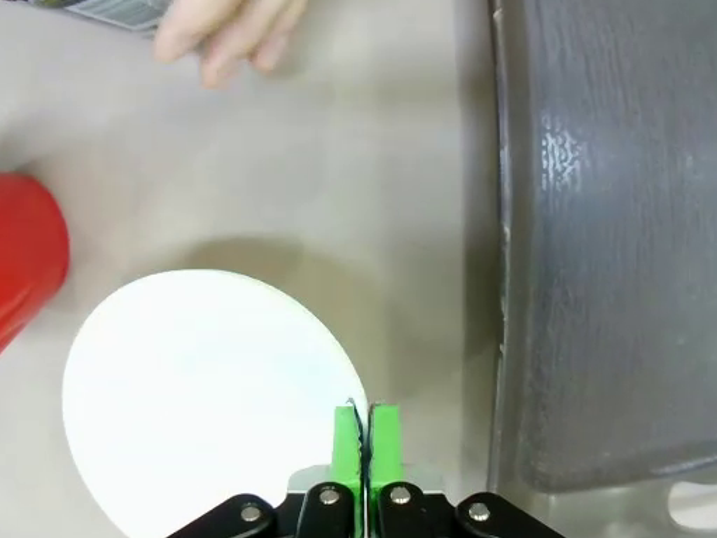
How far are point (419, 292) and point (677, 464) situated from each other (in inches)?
6.40

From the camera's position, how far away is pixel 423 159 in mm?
179

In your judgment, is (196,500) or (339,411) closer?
(339,411)

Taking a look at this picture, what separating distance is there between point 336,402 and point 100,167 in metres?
0.13

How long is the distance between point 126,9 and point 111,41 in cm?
9.7

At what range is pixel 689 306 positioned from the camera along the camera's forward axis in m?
0.18

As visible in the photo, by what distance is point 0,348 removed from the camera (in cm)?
14.8

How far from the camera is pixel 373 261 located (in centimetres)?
19.0

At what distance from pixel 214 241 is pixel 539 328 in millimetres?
131

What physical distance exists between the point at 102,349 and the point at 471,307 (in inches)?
5.41

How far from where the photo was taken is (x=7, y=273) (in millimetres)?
142

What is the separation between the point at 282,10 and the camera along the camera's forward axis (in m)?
0.14

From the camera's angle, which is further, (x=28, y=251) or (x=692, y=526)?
(x=692, y=526)

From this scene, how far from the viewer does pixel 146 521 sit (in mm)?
174

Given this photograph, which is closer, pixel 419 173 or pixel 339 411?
pixel 339 411

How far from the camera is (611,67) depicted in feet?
0.53

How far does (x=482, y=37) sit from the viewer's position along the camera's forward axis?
16.5 cm

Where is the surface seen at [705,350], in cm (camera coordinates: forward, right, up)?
(18.8, 15.5, -3.5)

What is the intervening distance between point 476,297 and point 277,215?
0.08 metres

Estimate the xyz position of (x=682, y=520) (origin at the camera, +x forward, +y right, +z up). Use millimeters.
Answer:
(200, 167, -126)

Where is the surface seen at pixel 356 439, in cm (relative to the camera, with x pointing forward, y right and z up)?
(12.9, -0.1, -4.5)
